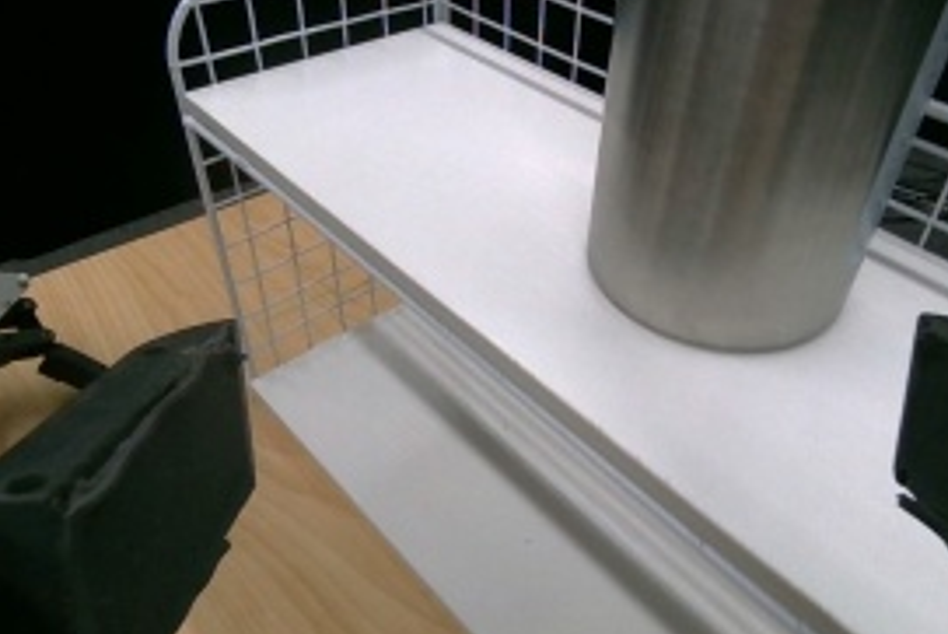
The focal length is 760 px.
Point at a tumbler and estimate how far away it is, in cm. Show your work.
Location: (767, 99)
Opposite edges: (610, 82), (919, 119)
Size in pixels = √((919 − 610)² + (119 − 82)²) = 311 px
True size ≈ 8.1 cm
Distance = focal length × true size / size in pixels = 760 × 8.1 / 311 = 19.8 cm
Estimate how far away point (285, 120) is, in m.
0.335
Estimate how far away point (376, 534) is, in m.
0.406
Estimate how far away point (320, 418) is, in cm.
44.9
